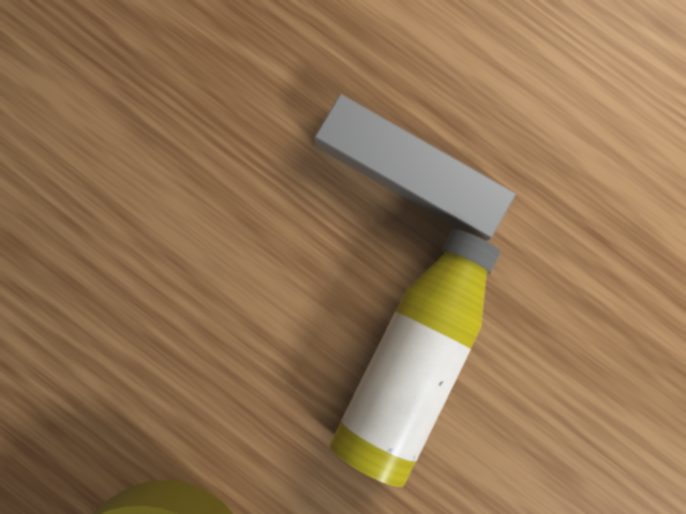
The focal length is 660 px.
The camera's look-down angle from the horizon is 86 degrees.
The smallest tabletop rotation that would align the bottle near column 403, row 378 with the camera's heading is 26 degrees.
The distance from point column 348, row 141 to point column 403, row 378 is 5 in.
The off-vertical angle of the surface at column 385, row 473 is 70 degrees.
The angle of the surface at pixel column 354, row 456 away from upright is 63 degrees.
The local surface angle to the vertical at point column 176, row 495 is 0 degrees.
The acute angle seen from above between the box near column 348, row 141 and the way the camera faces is 60 degrees.
